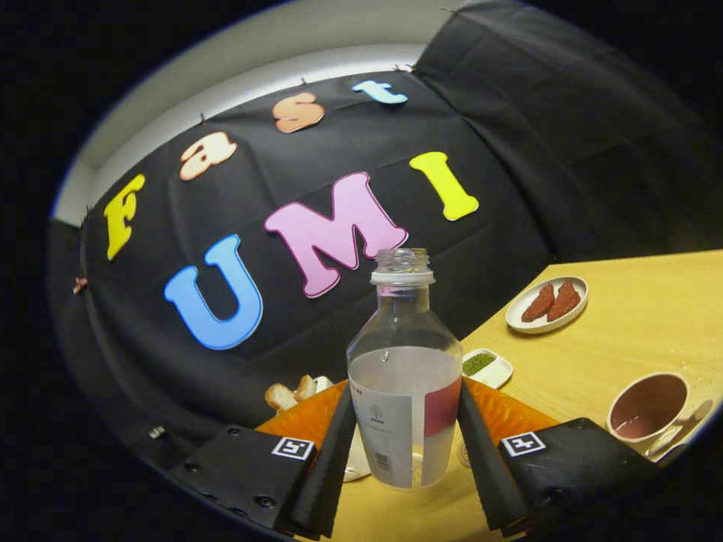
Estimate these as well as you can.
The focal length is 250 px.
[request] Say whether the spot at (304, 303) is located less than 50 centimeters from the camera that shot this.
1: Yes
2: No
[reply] 2
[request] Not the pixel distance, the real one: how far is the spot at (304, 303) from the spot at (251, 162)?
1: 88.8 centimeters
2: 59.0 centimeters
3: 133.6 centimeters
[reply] 2
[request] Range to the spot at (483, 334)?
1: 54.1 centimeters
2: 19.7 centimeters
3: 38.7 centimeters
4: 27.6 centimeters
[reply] 1
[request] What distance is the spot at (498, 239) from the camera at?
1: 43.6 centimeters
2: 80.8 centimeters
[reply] 2
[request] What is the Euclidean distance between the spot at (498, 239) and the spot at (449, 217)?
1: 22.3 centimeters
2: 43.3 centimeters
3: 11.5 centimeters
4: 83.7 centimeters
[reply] 1
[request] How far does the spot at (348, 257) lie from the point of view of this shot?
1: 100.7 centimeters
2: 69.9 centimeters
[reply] 2
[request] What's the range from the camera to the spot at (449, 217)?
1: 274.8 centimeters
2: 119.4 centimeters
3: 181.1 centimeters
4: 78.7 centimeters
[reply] 4
